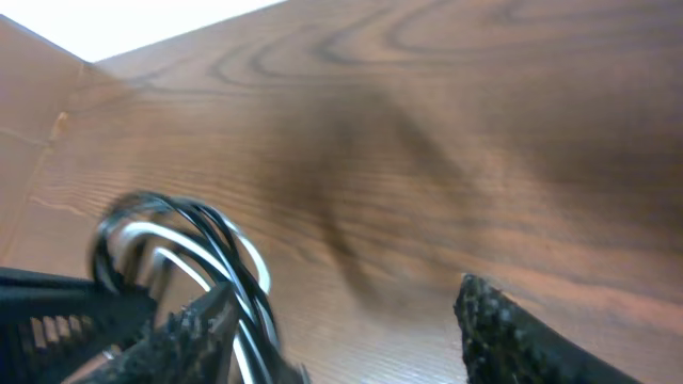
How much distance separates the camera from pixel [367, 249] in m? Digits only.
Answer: 0.304
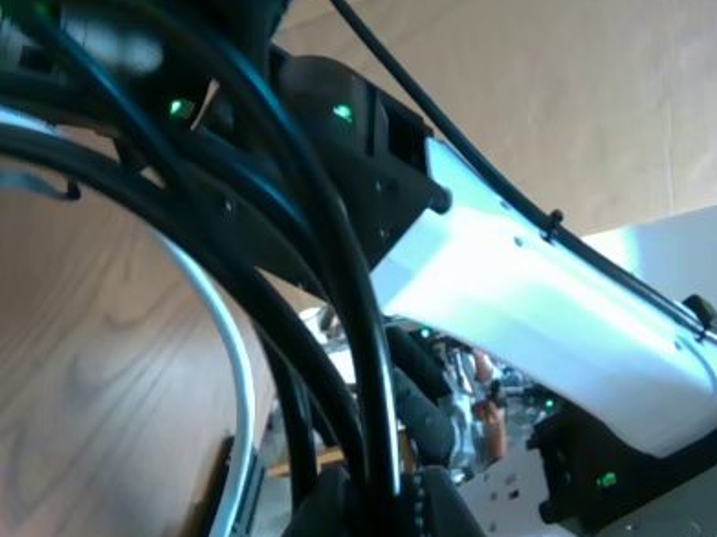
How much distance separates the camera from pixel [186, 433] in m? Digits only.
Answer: 0.579
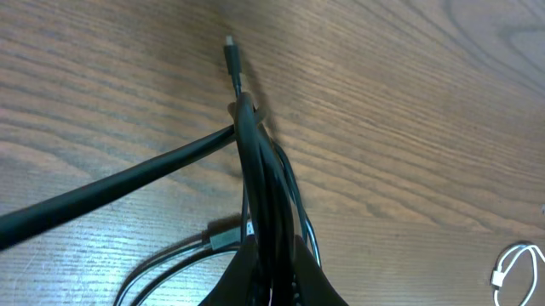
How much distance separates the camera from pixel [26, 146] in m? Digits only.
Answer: 0.177
